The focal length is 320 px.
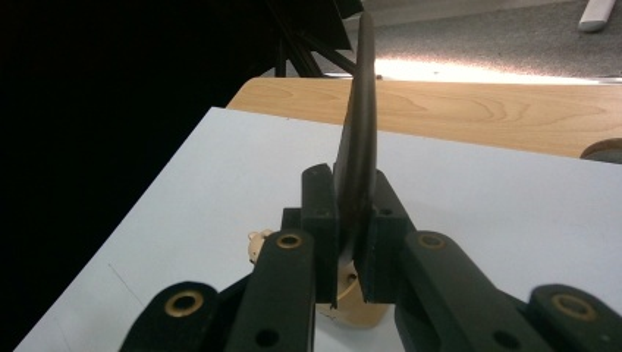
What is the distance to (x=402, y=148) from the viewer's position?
1.077ft

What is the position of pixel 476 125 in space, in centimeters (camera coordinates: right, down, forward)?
(17.1, -5.2, 32.8)

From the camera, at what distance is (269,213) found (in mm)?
366

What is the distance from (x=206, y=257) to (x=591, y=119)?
1.336ft

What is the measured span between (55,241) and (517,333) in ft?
4.12

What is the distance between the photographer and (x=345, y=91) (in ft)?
1.51

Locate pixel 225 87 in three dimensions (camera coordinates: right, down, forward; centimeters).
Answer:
(-35.7, -37.0, 133.4)

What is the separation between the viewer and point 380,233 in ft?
0.24

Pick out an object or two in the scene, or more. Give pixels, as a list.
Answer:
- utensil (363,110)
- cup (360,304)

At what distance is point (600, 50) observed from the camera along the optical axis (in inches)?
39.94

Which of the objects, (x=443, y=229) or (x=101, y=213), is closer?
(x=443, y=229)

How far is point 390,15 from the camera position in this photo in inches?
65.78

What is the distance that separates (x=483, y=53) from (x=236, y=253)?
129.3cm

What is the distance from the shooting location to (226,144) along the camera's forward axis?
0.49 meters

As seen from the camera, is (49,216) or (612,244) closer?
(612,244)

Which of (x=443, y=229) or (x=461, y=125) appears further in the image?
(x=461, y=125)

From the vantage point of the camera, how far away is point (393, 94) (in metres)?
0.41

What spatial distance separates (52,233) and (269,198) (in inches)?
37.86
